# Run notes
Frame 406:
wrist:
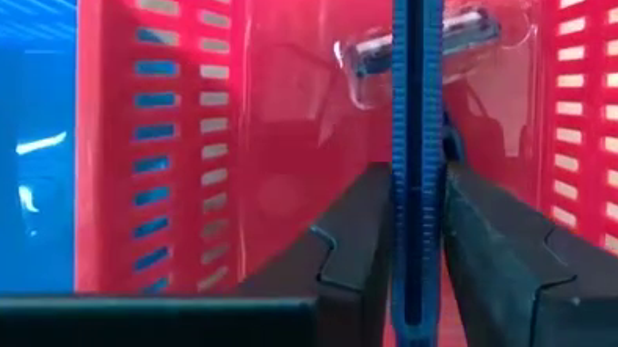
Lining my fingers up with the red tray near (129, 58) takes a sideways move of 2.4 inches to the left.
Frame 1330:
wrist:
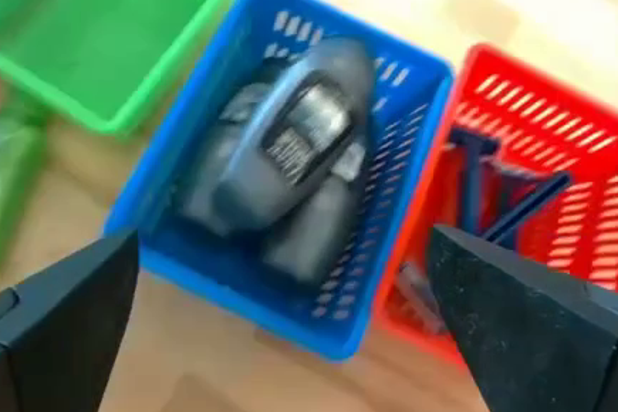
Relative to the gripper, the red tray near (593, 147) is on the right.
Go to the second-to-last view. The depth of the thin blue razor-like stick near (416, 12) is 3.7 inches.
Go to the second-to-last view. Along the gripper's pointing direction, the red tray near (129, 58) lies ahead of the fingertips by 0.2 inches.
